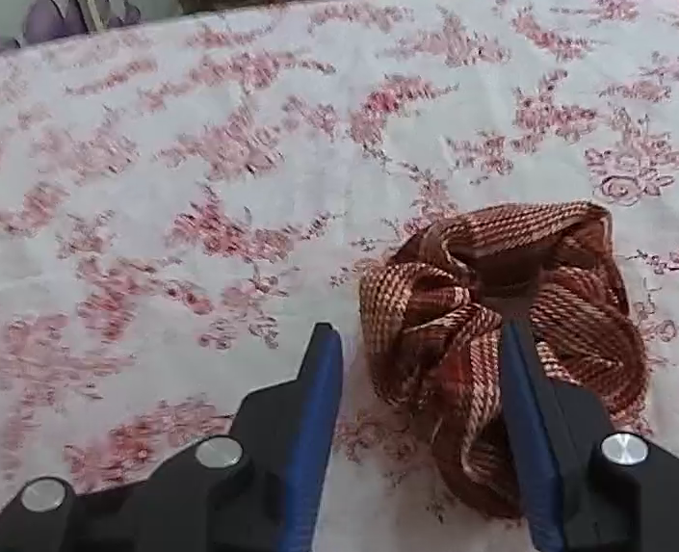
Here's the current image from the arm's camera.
Can you tell how far the point at (x=326, y=263) is from the camera? No need to be exact. Use a full sentence. Seen from the camera, the point at (x=326, y=263) lies at a depth of 0.22 metres.
At what distance from the camera does the point at (x=572, y=227) appear? No need to be exact. Use a full sentence. Measured from the camera, the point at (x=572, y=227) is 0.17 metres away.
What's farther from the viewpoint: the point at (x=250, y=183) or the point at (x=159, y=131)? Use a full sentence. When the point at (x=250, y=183) and the point at (x=159, y=131) are compared by camera distance, the farther is the point at (x=159, y=131).
Need to know the nearer one: the point at (x=601, y=441) or the point at (x=31, y=61). Use a full sentence. When the point at (x=601, y=441) and the point at (x=31, y=61) are compared by distance to the camera, the closer is the point at (x=601, y=441).
Is the point at (x=68, y=267) more than 0.1 metres from where the picture was taken? yes
Estimate the real-world distance between the point at (x=31, y=61) and the point at (x=572, y=227). No need to be exact. Use a full sentence. The distance of the point at (x=31, y=61) from the point at (x=572, y=227) is about 0.43 metres.
